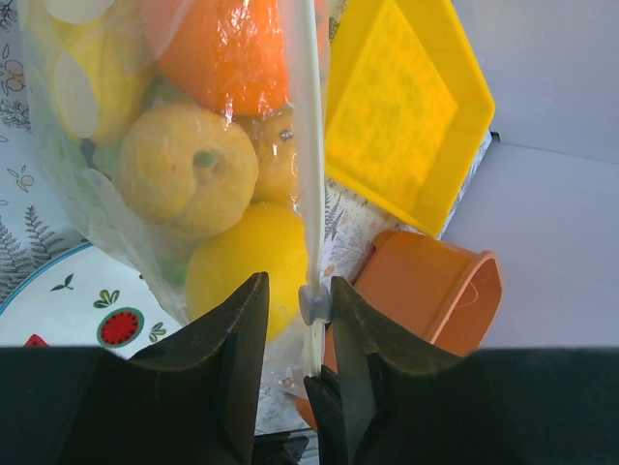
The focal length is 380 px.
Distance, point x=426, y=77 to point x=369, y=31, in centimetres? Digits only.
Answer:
23.7
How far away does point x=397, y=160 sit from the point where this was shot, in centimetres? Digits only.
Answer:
58.4
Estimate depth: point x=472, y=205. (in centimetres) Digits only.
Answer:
87.3
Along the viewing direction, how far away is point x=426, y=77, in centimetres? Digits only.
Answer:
56.0
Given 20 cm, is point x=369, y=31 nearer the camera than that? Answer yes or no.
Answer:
no
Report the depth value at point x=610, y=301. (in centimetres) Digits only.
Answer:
68.4
